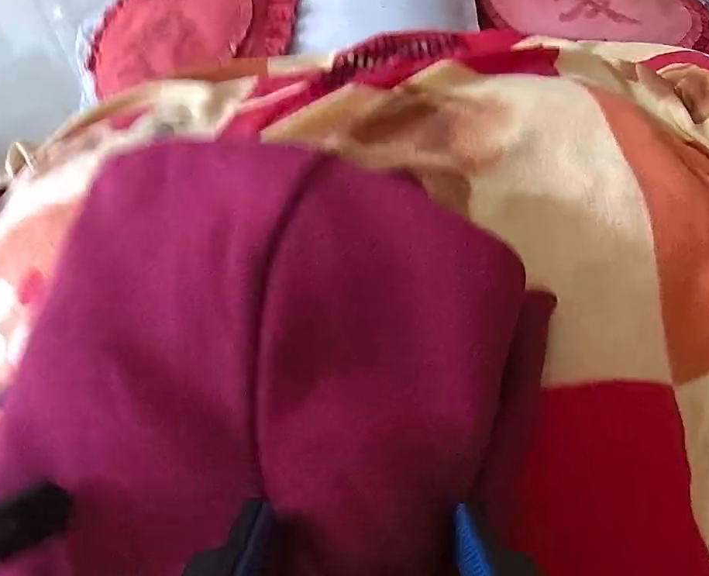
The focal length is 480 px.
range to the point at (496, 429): 13.8 centimetres
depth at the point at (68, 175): 36.3 centimetres
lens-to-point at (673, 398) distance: 15.9 centimetres
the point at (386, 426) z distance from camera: 12.0 centimetres
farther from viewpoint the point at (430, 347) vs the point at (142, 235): the point at (142, 235)
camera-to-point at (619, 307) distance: 17.7 centimetres
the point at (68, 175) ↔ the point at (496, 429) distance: 40.2 centimetres
